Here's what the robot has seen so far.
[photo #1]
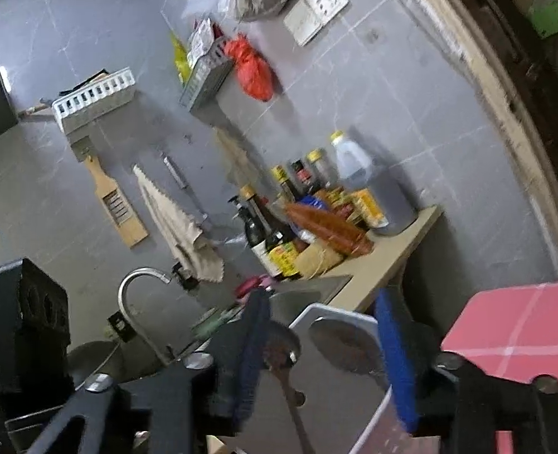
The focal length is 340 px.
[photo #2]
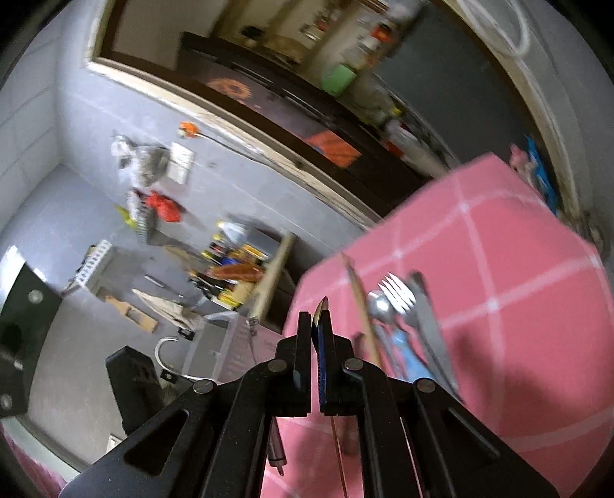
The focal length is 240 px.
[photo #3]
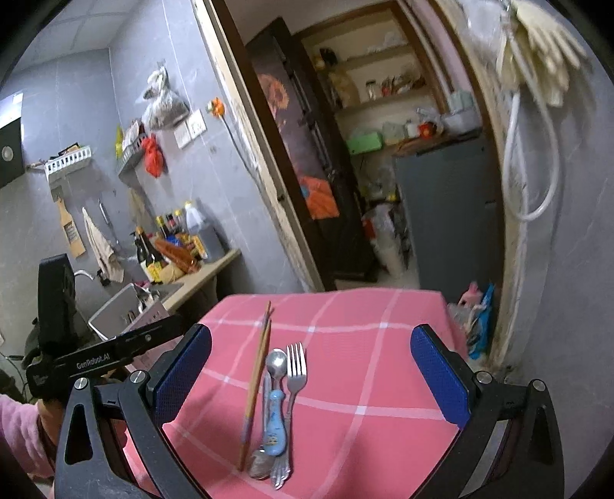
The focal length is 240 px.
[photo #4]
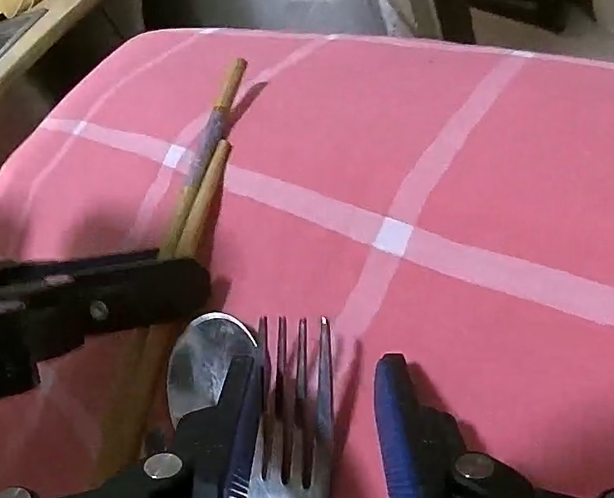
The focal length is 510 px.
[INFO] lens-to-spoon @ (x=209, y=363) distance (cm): 13.8
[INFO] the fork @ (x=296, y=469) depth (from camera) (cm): 11.4
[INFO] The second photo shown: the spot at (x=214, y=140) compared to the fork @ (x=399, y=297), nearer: fork @ (x=399, y=297)
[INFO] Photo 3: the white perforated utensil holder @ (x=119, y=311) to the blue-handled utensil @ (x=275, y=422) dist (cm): 30.8
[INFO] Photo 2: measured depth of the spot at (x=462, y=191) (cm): 20.4
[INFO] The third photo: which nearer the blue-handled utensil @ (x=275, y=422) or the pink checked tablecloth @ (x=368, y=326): blue-handled utensil
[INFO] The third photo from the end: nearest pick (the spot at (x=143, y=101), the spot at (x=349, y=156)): spot at (x=143, y=101)
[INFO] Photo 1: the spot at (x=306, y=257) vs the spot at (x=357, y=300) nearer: spot at (x=357, y=300)
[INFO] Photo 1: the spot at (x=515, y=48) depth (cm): 92.7
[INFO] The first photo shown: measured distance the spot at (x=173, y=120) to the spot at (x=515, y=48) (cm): 125.4
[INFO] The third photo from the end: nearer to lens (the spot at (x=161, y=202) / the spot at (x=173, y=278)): spot at (x=161, y=202)
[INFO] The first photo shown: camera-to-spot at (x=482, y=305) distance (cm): 33.7
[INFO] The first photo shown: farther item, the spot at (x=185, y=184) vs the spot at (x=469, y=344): spot at (x=185, y=184)
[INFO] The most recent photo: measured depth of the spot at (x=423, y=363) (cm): 11.5
